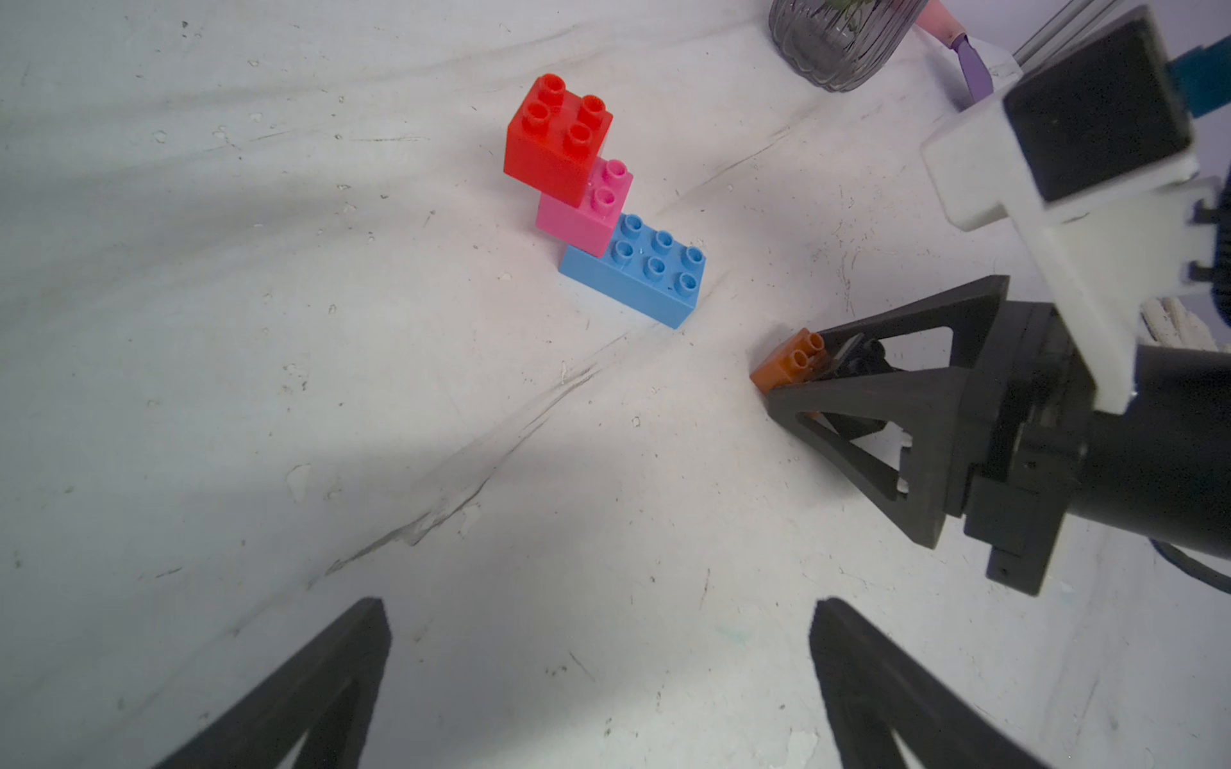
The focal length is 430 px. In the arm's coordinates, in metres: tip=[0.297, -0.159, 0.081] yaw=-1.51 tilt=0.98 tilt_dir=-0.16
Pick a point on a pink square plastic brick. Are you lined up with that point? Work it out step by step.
Pink square plastic brick: at (583, 225)
Spot straight below the gripper: (547, 620)
Error right in the picture ≈ -0.001 m
Error up in the picture ≈ 0.133 m
Picture right, in the arm's axes = (cos(yaw), sin(yaw)) = (cos(-1.51), sin(-1.51)) = (0.061, -0.998)
Picture up, in the arm's axes = (-sin(yaw), cos(yaw)) = (0.998, 0.061)
Move = error right × picture right + error up × picture up = -0.001 × (0.061, -0.998) + 0.133 × (0.998, 0.061) = (0.133, 0.009) m
Goal = tip + move = (0.297, -0.159) + (0.133, 0.009) = (0.430, -0.150) m
Distance to move = √(0.133² + 0.009²) = 0.133 m
Lined up (within 0.02 m)? 0.133 ≥ 0.02, so no
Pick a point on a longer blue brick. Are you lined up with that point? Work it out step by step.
Longer blue brick: at (647, 270)
Spot straight below the gripper: (547, 620)
Error right in the picture ≈ 0.032 m
Error up in the picture ≈ 0.129 m
Picture right, in the arm's axes = (cos(yaw), sin(yaw)) = (cos(-1.51), sin(-1.51)) = (0.061, -0.998)
Picture up, in the arm's axes = (-sin(yaw), cos(yaw)) = (0.998, 0.061)
Move = error right × picture right + error up × picture up = 0.032 × (0.061, -0.998) + 0.129 × (0.998, 0.061) = (0.131, -0.024) m
Goal = tip + move = (0.297, -0.159) + (0.131, -0.024) = (0.428, -0.183) m
Distance to move = √(0.131² + (-0.024)²) = 0.133 m
Lined up (within 0.02 m)? 0.133 ≥ 0.02, so no
